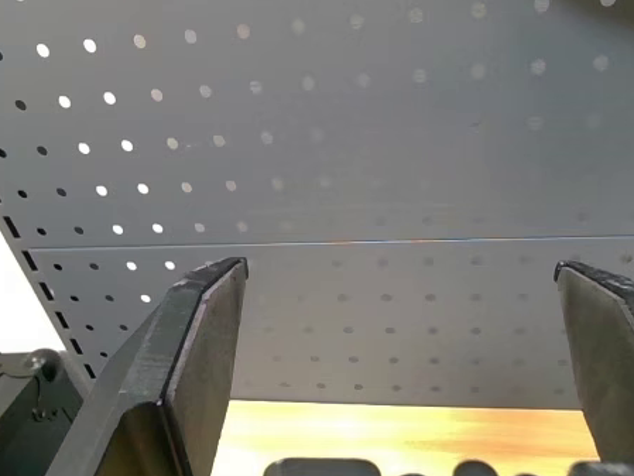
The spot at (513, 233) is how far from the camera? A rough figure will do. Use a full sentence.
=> The estimated depth of the spot at (513, 233) from the camera is 258 mm.
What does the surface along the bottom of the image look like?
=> It is a brightly lit, yellowish surface that resembles light wood.
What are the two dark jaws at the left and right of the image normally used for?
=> Gripping and holding objects
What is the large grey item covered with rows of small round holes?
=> A perforated panel
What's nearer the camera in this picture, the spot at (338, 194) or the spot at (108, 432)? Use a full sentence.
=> Between the spot at (338, 194) and the spot at (108, 432), the one closer to the camera is the spot at (108, 432).
